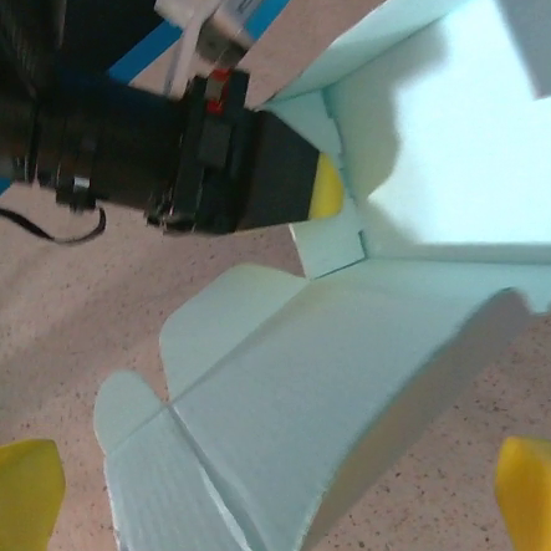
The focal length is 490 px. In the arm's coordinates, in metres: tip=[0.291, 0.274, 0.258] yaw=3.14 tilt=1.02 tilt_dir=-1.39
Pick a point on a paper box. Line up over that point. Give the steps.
Paper box: at (488, 112)
Going straight down, the gripper lands at: (396, 533)
Offset right in the image: about 0.069 m
Offset up in the image: about 0.128 m
Image right, in the arm's axes = (cos(yaw), sin(yaw)) = (cos(3.14), sin(3.14)) = (-1.000, 0.002)
Image up, in the arm's axes = (-sin(yaw), cos(yaw)) = (-0.002, -1.000)
Move = offset right * image right + offset up * image up = 0.069 * (-1.000, 0.002) + 0.128 * (-0.002, -1.000) = (-0.069, -0.128) m
Target = tip + move = (0.291, 0.274) + (-0.069, -0.128) = (0.222, 0.146) m
Length of the move = sqrt((-0.069)^2 + (-0.128)^2) = 0.145 m
Lined up before the move (within 0.02 m)? 0.145 >= 0.02, so no
